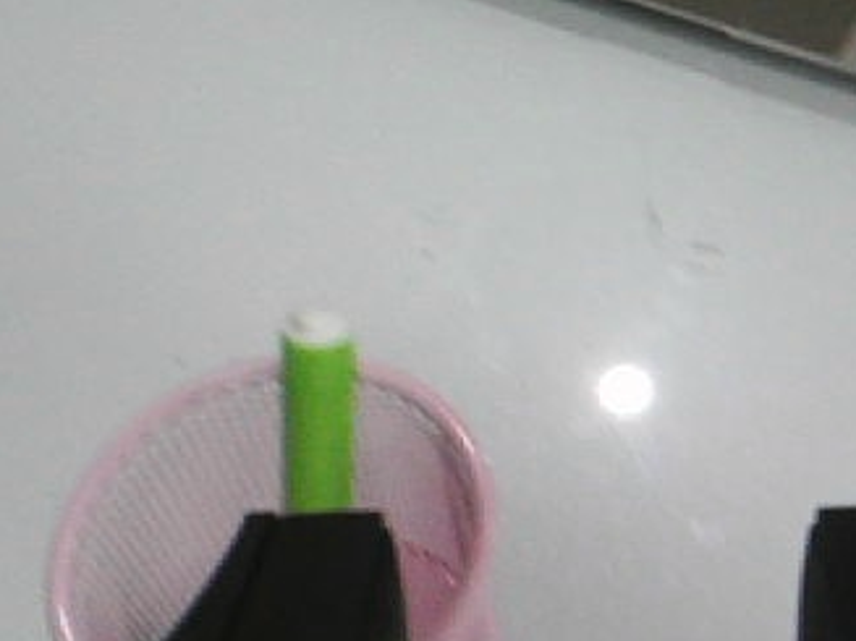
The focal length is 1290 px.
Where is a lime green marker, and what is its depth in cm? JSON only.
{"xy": [320, 357], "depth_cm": 26.7}
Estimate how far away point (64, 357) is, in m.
0.41
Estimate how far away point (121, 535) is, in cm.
28.3
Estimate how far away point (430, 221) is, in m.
0.44
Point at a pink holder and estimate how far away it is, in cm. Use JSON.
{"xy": [150, 519], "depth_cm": 29.2}
